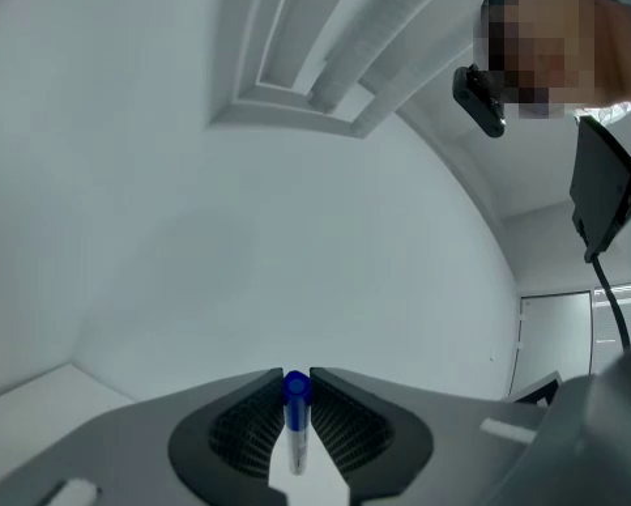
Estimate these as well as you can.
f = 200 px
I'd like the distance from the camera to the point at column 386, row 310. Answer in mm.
701 millimeters.
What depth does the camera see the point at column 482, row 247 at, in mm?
1252 millimeters.
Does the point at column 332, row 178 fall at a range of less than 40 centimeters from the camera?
No.
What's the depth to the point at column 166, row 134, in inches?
15.9 inches.
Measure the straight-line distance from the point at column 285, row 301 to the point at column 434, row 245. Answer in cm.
81.3 centimeters.
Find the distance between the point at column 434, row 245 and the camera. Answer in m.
0.936 meters.
